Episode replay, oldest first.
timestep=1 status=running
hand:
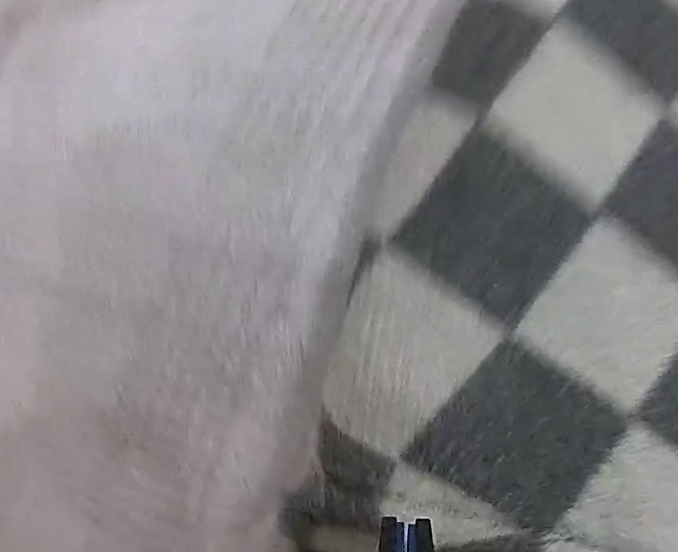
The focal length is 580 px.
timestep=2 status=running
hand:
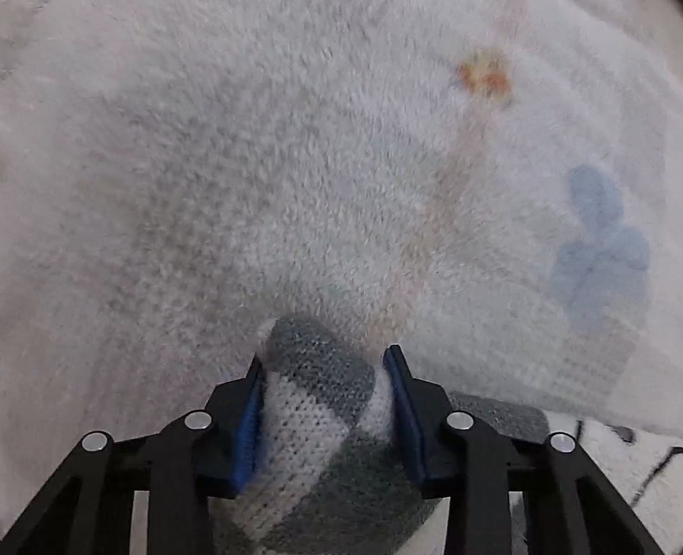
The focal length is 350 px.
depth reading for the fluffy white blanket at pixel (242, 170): 136 millimeters.
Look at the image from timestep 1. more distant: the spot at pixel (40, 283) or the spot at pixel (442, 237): The spot at pixel (40, 283).
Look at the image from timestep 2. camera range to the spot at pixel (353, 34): 139 millimeters.
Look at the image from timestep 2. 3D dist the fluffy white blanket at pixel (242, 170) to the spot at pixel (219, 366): 82 millimeters.
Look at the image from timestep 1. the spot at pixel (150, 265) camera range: 192 millimeters.
